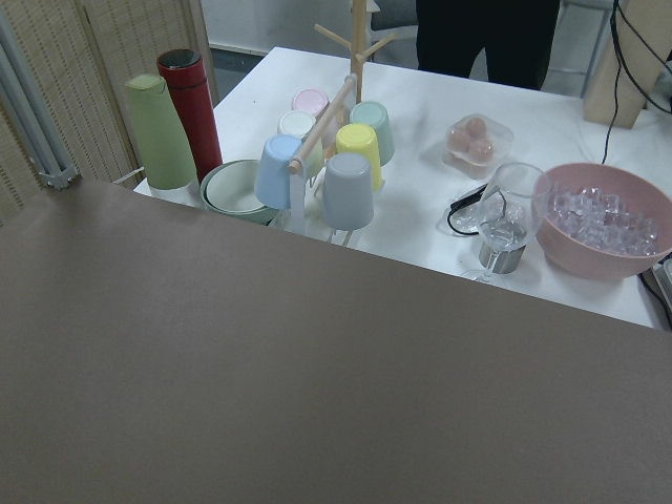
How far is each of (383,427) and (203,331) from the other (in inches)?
8.31

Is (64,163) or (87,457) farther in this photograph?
(64,163)

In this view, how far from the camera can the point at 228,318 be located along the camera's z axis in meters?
0.528

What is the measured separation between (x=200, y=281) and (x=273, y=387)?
0.163 m

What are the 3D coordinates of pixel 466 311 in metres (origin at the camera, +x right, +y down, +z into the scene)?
(0.144, 0.062, 0.539)

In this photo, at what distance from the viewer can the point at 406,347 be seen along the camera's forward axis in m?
0.507

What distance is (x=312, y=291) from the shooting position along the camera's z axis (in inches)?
21.85

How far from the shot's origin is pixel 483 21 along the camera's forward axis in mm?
1316

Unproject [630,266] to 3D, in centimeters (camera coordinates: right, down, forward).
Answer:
(37.5, 1.4, 62.1)

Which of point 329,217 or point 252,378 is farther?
point 329,217

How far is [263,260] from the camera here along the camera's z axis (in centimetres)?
58.4

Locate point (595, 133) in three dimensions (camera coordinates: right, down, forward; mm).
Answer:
(515, -240, 968)

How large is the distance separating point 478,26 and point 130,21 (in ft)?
3.286

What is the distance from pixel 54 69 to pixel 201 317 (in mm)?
1013

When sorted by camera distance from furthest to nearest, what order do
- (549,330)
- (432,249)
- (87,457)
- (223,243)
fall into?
(432,249) > (223,243) > (549,330) > (87,457)

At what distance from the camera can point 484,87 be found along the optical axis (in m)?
1.084

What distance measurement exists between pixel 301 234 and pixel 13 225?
0.365m

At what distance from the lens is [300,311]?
53.7 centimetres

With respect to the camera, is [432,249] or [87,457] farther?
[432,249]

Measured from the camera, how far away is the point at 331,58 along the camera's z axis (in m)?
1.164

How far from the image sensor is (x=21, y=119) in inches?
22.72

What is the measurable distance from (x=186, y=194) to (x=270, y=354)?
1.068ft

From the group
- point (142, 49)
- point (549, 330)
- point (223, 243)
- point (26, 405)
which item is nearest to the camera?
point (26, 405)
